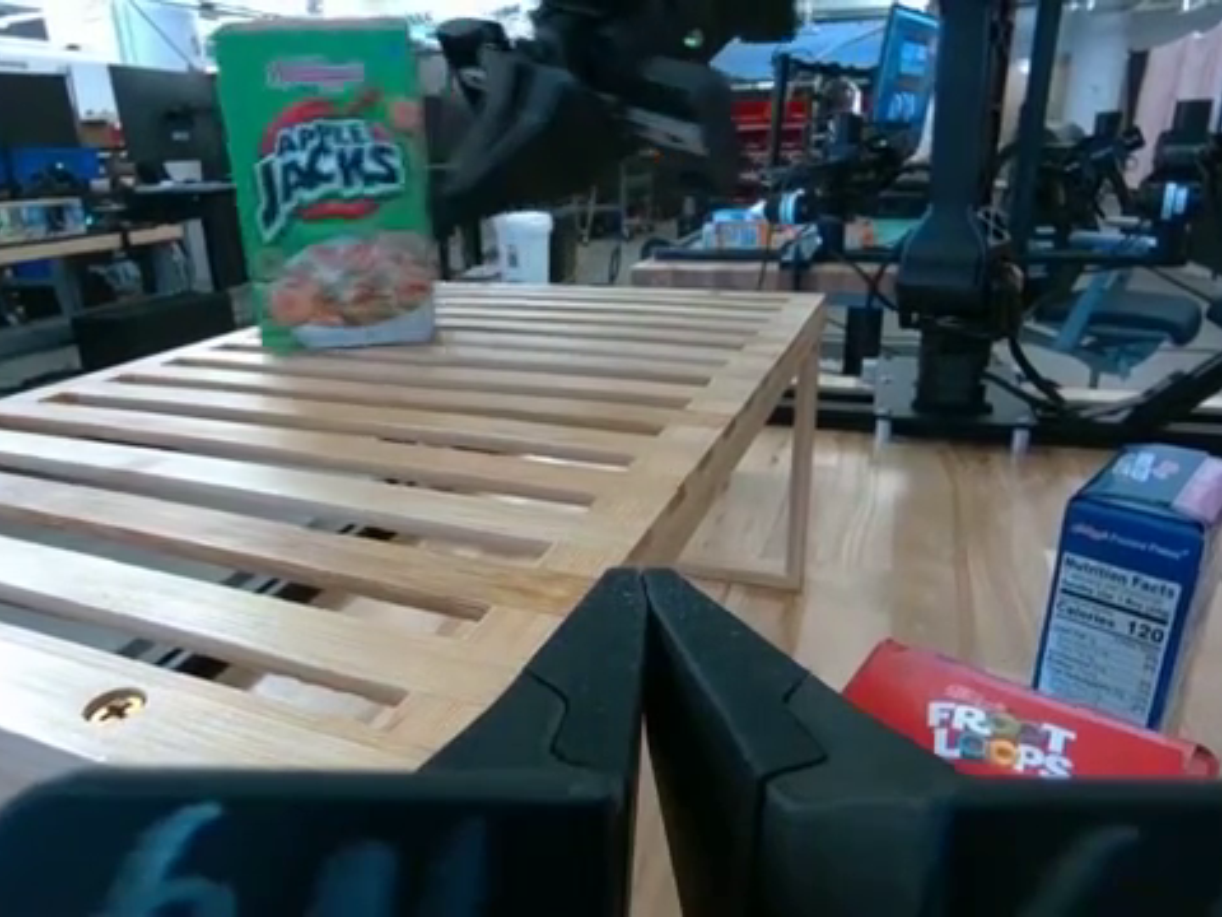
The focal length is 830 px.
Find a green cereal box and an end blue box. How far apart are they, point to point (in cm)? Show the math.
Green cereal box: pixel (316, 75), depth ~ 30.8 cm
End blue box: pixel (1146, 513), depth ~ 27.9 cm
Difference in the image plane ~ 33.5 cm
Depth difference = 30.8 - 27.9 = 2.9 cm
Distance = sqrt(difference in the image plane**2 + depth difference**2) = sqrt(33.5**2 + 2.9**2) = 33.6 cm
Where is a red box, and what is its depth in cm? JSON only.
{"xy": [983, 722], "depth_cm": 17.9}
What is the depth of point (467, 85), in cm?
41.5
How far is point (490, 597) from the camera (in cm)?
14.7
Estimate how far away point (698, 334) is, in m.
0.35
